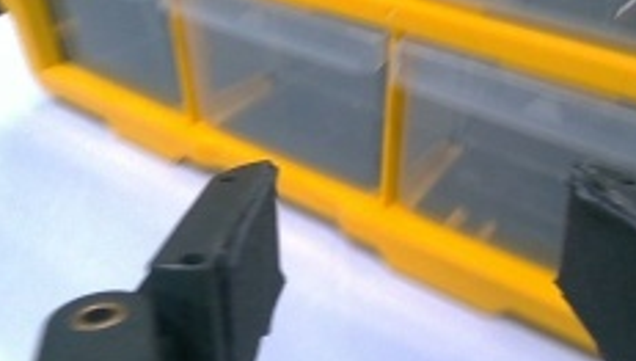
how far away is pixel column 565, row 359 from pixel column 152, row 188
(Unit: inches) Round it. About 9 inches apart.
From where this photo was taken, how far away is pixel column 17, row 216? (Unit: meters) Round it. About 0.31 meters.
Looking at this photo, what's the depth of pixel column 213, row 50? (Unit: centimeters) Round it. Close to 29 centimeters.
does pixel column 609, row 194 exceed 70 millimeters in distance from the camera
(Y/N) Y
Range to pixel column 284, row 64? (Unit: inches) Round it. It's roughly 10 inches from the lens.
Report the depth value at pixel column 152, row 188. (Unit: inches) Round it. Its depth is about 13 inches.
